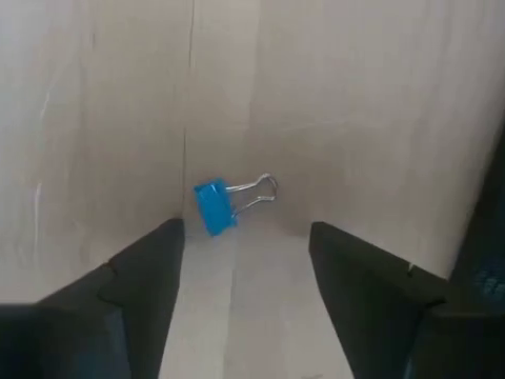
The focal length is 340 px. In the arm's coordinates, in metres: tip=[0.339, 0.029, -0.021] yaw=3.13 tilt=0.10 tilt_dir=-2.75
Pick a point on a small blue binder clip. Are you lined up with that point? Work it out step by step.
Small blue binder clip: at (219, 212)
Going straight down, the gripper lands at: (245, 247)
Gap right in the picture: about -0.009 m
Gap up in the picture: about 0.014 m
Picture right, in the arm's axes = (cos(yaw), sin(yaw)) = (cos(3.13), sin(3.13)) = (-1.000, 0.012)
Picture up, in the arm's axes = (-sin(yaw), cos(yaw)) = (-0.012, -1.000)
Move = gap right * picture right + gap up * picture up = -0.009 * (-1.000, 0.012) + 0.014 * (-0.012, -1.000) = (0.009, -0.014) m
Target = tip + move = (0.339, 0.029) + (0.009, -0.014) = (0.348, 0.015) m
Length of the move = sqrt(0.009^2 + (-0.014)^2) = 0.017 m
Lined up (within 0.02 m)? 0.017 < 0.02, so yes
